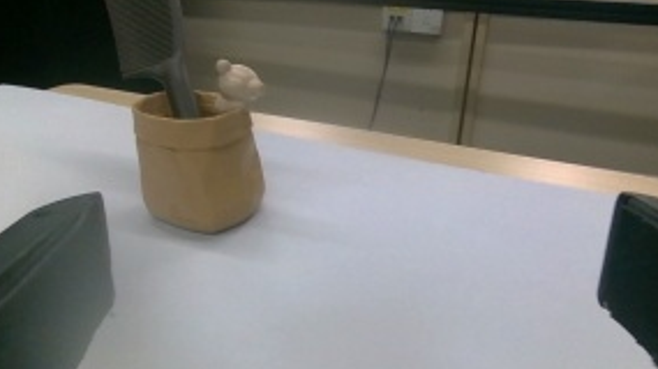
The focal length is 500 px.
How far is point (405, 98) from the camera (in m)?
1.57
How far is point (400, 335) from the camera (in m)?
0.25
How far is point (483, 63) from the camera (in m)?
1.44
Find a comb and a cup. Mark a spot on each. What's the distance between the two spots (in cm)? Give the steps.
Comb: pixel (144, 17), depth ≈ 36.0 cm
Cup: pixel (199, 174), depth ≈ 31.1 cm
Difference in the image plane ≈ 12.4 cm
Depth difference = 36.0 - 31.1 = 4.9 cm
Total distance = sqrt(difference in the image plane^2 + depth difference^2) = sqrt(12.4^2 + 4.9^2) = 13.3 cm
